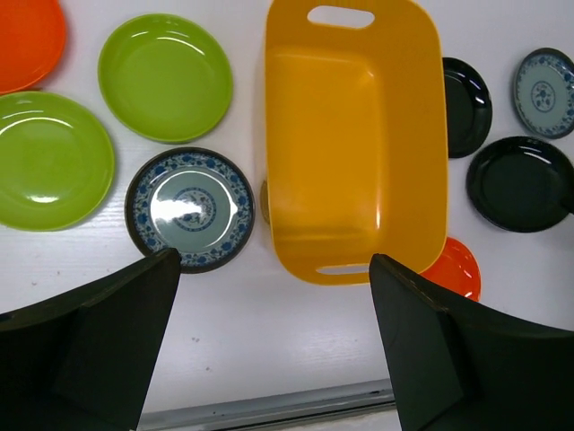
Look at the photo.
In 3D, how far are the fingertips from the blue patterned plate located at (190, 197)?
0.304m

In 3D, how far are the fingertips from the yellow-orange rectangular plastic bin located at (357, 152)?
0.374m

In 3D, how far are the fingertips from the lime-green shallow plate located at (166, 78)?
0.356m

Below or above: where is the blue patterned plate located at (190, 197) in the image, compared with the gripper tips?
above

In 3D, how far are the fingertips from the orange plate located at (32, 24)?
0.425m

